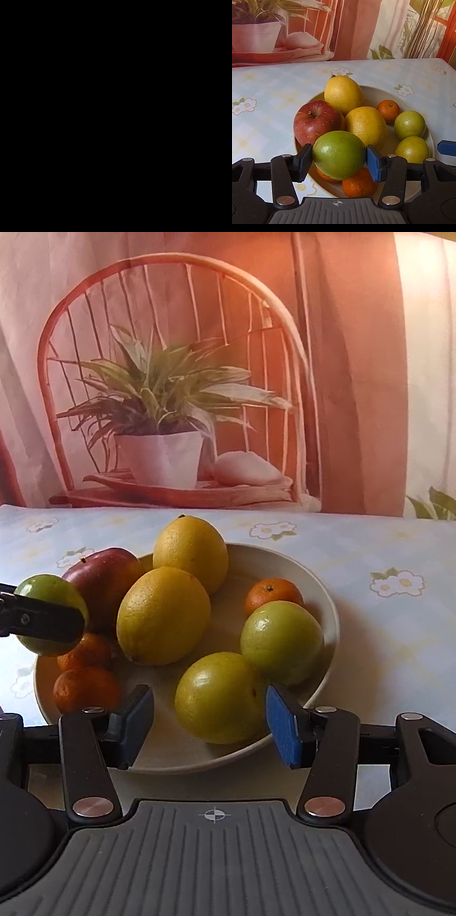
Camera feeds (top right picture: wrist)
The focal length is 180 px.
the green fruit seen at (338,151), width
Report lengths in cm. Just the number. 4.2
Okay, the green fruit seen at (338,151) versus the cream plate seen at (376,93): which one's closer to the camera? green fruit
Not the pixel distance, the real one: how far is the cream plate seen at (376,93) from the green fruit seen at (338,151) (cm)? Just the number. 18.2
